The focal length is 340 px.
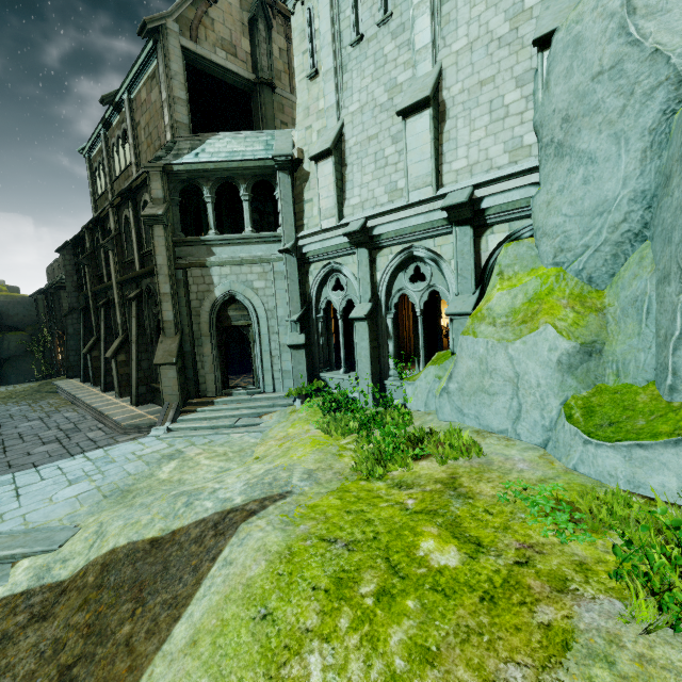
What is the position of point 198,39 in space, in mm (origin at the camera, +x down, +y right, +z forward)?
(-12552, -5932, 14219)

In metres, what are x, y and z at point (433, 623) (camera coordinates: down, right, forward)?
(2.54, 0.83, 3.07)

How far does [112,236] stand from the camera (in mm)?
15656

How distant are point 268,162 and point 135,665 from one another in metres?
13.3

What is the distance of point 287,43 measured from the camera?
17.5 metres

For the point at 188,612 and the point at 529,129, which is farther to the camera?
the point at 529,129

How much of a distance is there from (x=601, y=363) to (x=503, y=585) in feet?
13.2

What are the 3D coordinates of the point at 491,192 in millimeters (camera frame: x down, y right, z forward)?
(-3385, 3434, 7766)

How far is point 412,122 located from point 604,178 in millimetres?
5087

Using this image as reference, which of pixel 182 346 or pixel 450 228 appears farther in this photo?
pixel 182 346

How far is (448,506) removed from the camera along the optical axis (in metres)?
4.50

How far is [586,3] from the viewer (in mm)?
5523

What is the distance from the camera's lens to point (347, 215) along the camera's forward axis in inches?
435

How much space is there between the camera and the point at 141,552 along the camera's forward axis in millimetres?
5016

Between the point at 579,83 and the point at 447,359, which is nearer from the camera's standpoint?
the point at 579,83

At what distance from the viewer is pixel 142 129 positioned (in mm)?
15727

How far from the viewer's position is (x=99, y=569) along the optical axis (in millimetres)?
4953

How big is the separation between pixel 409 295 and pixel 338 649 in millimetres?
8513

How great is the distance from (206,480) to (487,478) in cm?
579

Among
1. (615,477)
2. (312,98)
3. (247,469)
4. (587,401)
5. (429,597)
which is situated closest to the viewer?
(429,597)

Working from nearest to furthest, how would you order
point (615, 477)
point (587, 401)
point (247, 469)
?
point (615, 477) < point (587, 401) < point (247, 469)

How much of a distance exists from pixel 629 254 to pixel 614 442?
10.2ft

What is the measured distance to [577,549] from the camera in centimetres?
357
